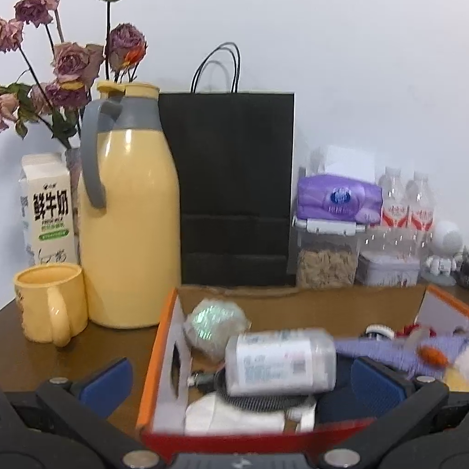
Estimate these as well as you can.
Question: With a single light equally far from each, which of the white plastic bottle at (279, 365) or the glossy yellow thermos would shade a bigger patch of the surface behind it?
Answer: the glossy yellow thermos

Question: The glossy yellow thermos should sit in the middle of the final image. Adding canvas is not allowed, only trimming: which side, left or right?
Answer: right

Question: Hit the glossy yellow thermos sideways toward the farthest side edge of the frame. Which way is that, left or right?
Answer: right

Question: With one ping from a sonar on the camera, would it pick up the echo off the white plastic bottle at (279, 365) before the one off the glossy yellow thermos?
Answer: yes

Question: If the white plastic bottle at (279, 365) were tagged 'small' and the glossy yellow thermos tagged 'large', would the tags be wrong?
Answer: no

